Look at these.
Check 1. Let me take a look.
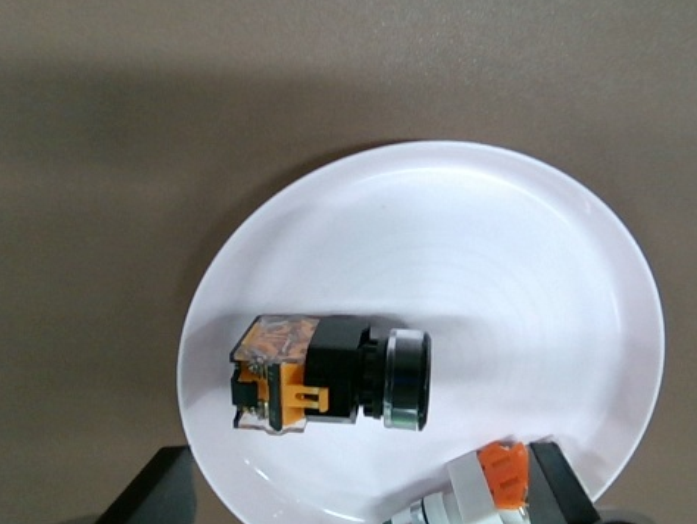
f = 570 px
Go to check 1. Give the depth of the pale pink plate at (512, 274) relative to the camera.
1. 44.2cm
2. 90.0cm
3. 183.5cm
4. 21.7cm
4
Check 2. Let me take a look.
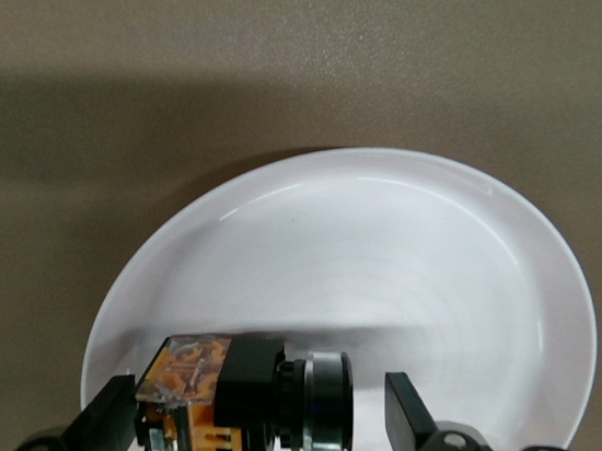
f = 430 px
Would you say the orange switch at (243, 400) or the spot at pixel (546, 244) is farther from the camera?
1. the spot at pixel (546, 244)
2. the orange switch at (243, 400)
1
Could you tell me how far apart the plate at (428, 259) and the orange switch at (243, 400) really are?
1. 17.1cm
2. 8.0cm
2
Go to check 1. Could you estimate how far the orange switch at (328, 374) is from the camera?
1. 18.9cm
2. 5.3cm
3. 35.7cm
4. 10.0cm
1
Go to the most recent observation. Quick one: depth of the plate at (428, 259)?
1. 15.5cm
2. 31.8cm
1
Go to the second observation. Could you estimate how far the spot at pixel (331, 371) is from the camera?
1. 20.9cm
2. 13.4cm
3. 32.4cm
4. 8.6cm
2
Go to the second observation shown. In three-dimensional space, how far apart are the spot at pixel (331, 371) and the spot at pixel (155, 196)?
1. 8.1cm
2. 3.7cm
1
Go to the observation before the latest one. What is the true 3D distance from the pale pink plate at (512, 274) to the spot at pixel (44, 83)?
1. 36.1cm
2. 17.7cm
2
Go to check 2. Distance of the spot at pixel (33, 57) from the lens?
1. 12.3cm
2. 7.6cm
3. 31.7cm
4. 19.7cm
1
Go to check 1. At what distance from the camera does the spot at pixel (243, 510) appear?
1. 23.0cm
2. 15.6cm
1
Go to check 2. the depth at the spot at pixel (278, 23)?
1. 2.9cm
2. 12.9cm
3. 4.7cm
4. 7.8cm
2
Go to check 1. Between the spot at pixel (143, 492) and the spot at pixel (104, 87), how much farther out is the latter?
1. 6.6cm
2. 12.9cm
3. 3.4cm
1
